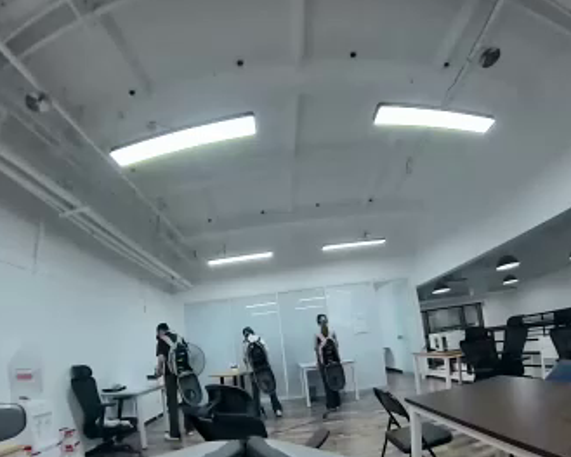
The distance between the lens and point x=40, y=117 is 7 ft.
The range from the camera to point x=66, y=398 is 7 ft.
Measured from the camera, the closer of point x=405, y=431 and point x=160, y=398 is point x=405, y=431.
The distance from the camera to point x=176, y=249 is 19 ft.
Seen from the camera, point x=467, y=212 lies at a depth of 16 ft.
